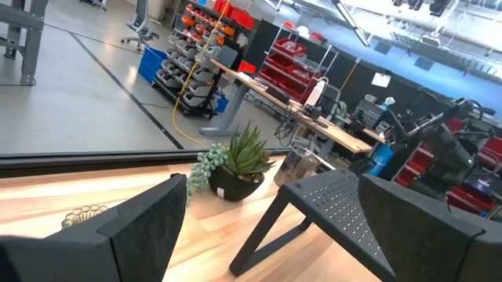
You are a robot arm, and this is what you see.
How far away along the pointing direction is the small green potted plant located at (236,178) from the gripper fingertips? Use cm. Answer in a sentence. Moving straight along its axis, the tool tip reaches the level of the small green potted plant located at (236,178) after 27.4 centimeters.
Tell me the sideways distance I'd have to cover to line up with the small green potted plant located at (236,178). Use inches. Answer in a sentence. To line the gripper up with the small green potted plant located at (236,178), it needs to move 1.5 inches left.
